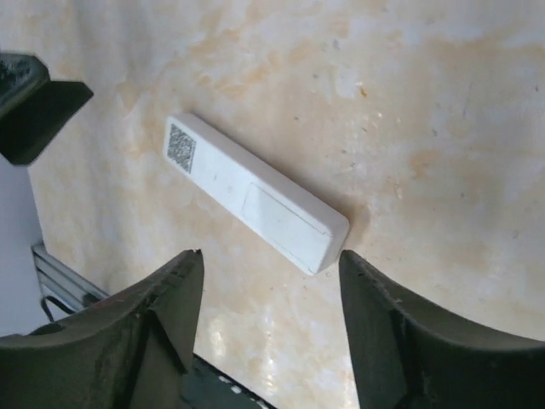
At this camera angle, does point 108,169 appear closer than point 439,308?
No

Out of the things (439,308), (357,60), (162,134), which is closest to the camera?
(439,308)

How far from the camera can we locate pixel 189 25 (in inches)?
9.99

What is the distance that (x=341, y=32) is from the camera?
7.21 inches

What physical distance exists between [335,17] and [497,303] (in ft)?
0.51

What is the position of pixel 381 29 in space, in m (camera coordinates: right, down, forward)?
(0.051, -0.081, 0.170)

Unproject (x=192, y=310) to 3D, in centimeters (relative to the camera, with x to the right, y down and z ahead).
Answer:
(-2.8, 3.7, 12.7)

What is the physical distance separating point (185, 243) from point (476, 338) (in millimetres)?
280

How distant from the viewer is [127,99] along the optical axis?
32.8cm

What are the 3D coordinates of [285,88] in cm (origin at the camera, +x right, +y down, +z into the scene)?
(0.8, -6.7, 21.3)

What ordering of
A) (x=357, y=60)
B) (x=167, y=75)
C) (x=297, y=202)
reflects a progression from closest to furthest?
(x=357, y=60), (x=297, y=202), (x=167, y=75)

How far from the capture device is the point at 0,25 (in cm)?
49.4

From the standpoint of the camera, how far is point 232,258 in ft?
0.93

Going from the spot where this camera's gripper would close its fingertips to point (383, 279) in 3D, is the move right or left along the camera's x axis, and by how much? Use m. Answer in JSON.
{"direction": "right", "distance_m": 0.035}

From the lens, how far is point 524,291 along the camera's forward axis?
6.13 inches

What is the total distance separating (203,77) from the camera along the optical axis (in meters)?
0.26

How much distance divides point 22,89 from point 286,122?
14.3 cm

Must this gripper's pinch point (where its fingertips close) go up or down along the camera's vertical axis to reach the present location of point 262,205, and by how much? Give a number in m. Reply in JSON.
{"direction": "up", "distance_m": 0.021}

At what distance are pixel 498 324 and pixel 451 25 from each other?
0.13m

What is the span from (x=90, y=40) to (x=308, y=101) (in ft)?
0.84

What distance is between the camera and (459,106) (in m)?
0.16

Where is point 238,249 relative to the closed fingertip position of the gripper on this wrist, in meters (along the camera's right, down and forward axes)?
(-0.024, 0.012, 0.128)

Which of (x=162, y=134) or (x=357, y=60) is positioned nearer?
(x=357, y=60)

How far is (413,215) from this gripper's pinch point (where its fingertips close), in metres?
0.08

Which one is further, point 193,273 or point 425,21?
point 425,21

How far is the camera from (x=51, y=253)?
57.9cm
